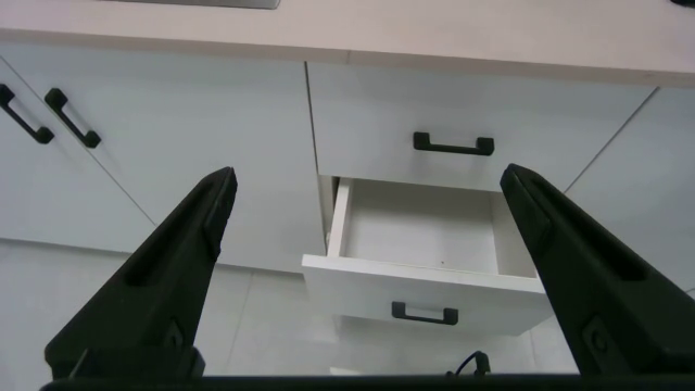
Does the surface at <578, 215> or the open white drawer at pixel <422, 285> sit farther from the camera? Tell me briefly.
Looks like the open white drawer at pixel <422, 285>.
how far the surface at <302, 203> from the open white drawer at pixel <422, 285>
Tell me briefly.
22cm
Quick one: depth of the surface at <460, 88>? Tell me briefly.
Roughly 36cm from the viewpoint.
Which one is more distant from the lens: the surface at <302, 203> or the surface at <560, 290>? Tell me briefly.
I think the surface at <302, 203>.
Distance of the surface at <425, 247> from the lens? Tell me briefly.
It's roughly 74cm from the lens.
the surface at <42, 322> vs the surface at <17, 101>, which is further away
Tell me briefly.
It would be the surface at <42, 322>.
how far the surface at <560, 290> from the surface at <578, 215>
Tell me briefly.
Best guess: 2cm.
